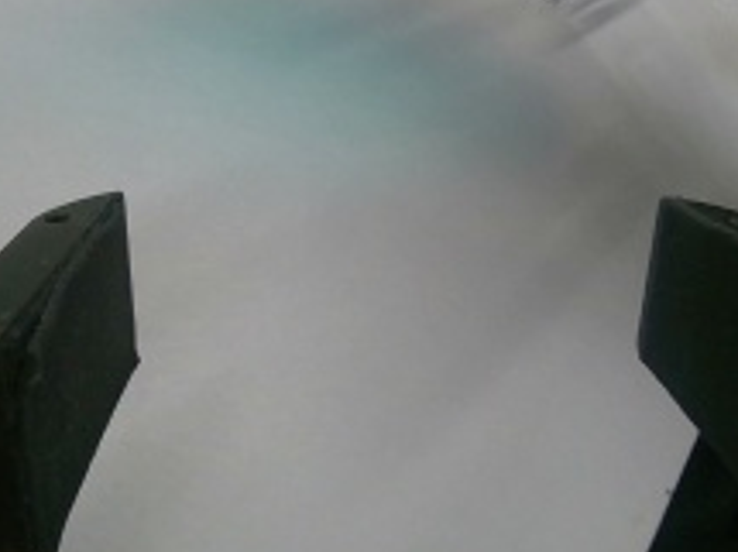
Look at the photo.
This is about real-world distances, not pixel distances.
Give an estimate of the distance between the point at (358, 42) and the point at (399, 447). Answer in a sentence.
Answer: It's about 14.8 centimetres.
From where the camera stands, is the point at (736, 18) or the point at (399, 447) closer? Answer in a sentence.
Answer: That's the point at (399, 447).
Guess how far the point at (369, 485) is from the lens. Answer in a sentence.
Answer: I'd say 19.1 centimetres.
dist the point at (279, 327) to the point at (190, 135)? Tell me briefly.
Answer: Around 6.1 centimetres, point to point.
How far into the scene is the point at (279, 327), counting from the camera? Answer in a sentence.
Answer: The point at (279, 327) sits about 19.7 centimetres away.
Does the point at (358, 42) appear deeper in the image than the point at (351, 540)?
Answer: Yes
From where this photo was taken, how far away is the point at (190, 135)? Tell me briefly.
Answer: About 20.8 centimetres.
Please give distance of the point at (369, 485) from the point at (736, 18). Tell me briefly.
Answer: Best guess: 44.0 centimetres.
